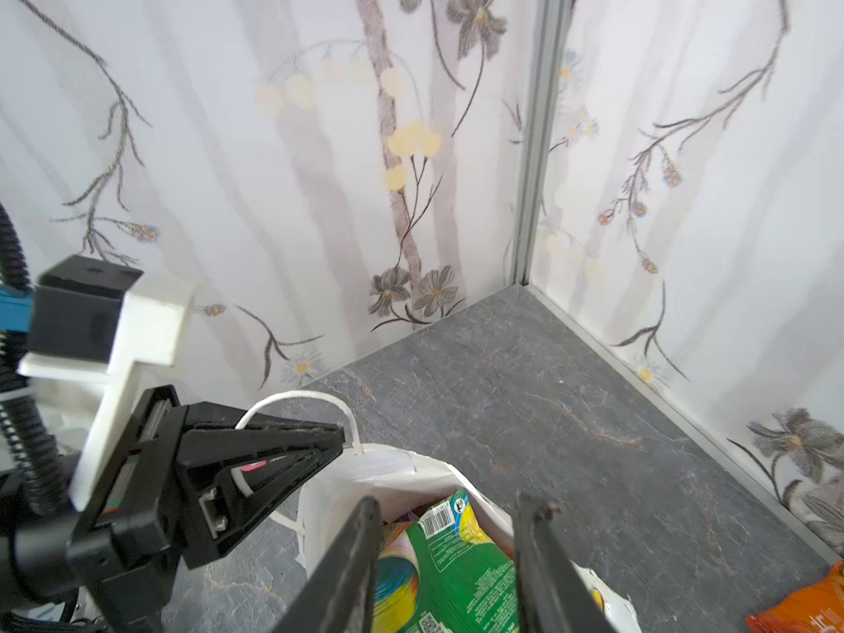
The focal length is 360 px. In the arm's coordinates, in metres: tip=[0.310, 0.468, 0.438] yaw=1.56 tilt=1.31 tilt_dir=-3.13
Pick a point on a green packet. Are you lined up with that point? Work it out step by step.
Green packet: at (445, 574)
Going straight down, the gripper lands: below the image
Gap right in the image: about -0.008 m
Gap up in the image: about 0.049 m
Image right, in the arm's axes = (cos(yaw), sin(yaw)) = (cos(1.56), sin(1.56)) = (0.011, 1.000)
Image up, in the arm's axes = (-sin(yaw), cos(yaw)) = (-1.000, 0.011)
Move = gap right * image right + gap up * image up = -0.008 * (0.011, 1.000) + 0.049 * (-1.000, 0.011) = (-0.049, -0.007) m
Goal = tip + move = (0.310, 0.468) + (-0.049, -0.007) = (0.261, 0.461) m
Length of the move = sqrt((-0.049)^2 + (-0.007)^2) = 0.049 m
Lined up (within 0.02 m)? 0.049 >= 0.02, so no
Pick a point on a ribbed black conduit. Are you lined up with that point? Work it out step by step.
Ribbed black conduit: at (15, 419)
Going straight down, the gripper lands: below the image
Gap right in the image: about -0.158 m
Gap up in the image: about 0.039 m
Image right, in the arm's axes = (cos(yaw), sin(yaw)) = (cos(1.56), sin(1.56)) = (0.011, 1.000)
Image up, in the arm's axes = (-sin(yaw), cos(yaw)) = (-1.000, 0.011)
Move = gap right * image right + gap up * image up = -0.158 * (0.011, 1.000) + 0.039 * (-1.000, 0.011) = (-0.041, -0.158) m
Goal = tip + move = (0.310, 0.468) + (-0.041, -0.158) = (0.269, 0.310) m
Length of the move = sqrt((-0.041)^2 + (-0.158)^2) = 0.163 m
Lined up (within 0.02 m)? 0.163 >= 0.02, so no
